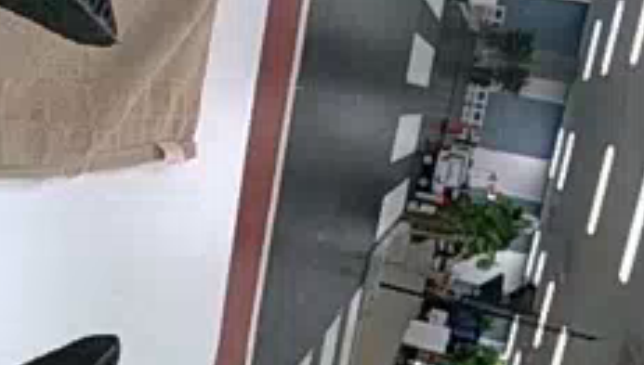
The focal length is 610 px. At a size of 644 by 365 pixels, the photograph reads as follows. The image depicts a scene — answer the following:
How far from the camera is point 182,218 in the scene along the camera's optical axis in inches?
23.75

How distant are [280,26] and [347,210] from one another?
8.471 feet

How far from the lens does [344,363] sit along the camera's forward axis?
6.669 meters

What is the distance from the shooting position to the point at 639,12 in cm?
823.8

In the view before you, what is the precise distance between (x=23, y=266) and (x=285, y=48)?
2737 millimetres

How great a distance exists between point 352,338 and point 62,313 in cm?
664.3

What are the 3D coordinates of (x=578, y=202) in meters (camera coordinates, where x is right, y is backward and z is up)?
(4.170, -9.601, -0.318)

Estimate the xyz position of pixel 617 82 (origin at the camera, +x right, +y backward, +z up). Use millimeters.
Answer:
(4400, -8761, 1494)

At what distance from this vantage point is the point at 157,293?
58.5 cm

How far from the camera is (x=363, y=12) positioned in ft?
14.342

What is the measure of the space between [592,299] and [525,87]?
8114mm

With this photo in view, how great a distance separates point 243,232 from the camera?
3.019 meters

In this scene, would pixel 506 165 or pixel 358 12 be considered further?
pixel 506 165

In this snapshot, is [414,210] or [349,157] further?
[414,210]

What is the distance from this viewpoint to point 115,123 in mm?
422

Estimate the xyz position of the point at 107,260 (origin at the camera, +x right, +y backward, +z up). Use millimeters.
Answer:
(-171, -494, -63)

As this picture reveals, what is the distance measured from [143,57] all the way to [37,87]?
0.092m

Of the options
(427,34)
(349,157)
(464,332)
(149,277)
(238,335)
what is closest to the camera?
(149,277)

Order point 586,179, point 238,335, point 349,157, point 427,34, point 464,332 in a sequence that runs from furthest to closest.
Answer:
1. point 464,332
2. point 586,179
3. point 427,34
4. point 349,157
5. point 238,335

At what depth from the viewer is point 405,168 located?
27.058 feet

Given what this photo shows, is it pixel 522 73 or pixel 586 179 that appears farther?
pixel 522 73

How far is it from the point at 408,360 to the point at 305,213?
943.3 cm

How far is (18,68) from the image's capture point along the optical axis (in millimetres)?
350
